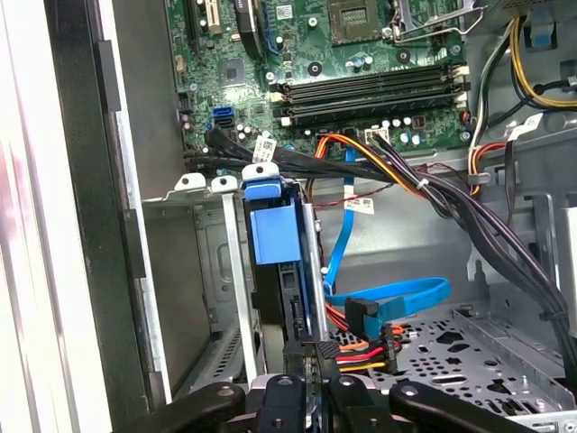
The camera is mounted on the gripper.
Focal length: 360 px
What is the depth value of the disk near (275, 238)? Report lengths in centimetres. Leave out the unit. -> 17.2
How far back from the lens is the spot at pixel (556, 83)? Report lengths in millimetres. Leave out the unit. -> 305
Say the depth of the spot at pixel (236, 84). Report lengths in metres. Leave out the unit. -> 0.309
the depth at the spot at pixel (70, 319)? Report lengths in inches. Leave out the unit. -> 13.6
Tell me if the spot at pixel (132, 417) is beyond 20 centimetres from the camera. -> no
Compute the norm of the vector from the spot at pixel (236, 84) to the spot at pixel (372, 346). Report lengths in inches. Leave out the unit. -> 9.4
